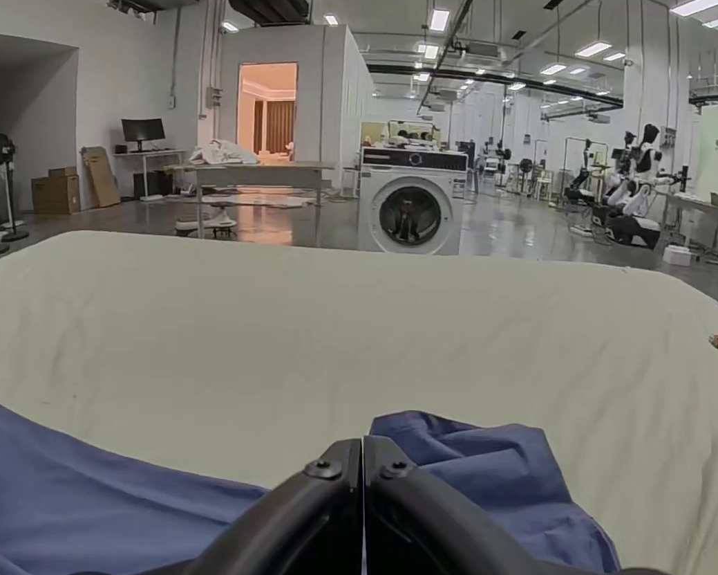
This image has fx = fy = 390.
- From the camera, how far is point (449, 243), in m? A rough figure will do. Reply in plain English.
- From the lens, point (449, 243) is about 2.15 m away.
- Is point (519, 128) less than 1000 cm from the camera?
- Yes
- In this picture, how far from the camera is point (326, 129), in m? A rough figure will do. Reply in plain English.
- From the lens, point (326, 129) is about 6.50 m away.
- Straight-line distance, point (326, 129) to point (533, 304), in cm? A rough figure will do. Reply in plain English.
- Straight-line distance, point (326, 129) to point (533, 304): 650 cm.
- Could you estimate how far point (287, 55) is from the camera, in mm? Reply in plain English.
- The camera sees point (287, 55) at a depth of 6084 mm.
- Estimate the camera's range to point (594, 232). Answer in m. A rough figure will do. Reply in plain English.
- Seen from the camera, point (594, 232) lies at a depth of 4.65 m.
